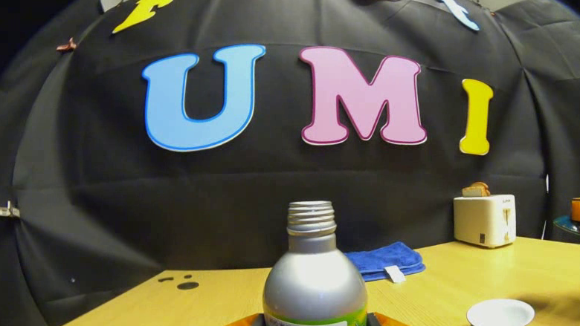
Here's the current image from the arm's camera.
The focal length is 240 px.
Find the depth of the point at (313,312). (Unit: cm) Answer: Looks like 8.2 centimetres.
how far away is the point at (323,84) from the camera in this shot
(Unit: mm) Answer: 502 millimetres or so.
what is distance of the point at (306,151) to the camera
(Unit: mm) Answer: I'd say 496 millimetres.
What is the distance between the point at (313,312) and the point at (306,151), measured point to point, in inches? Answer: The distance is about 16.7 inches.
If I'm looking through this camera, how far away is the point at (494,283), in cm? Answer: I'd say 23.2 centimetres.
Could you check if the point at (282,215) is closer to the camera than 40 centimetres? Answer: no
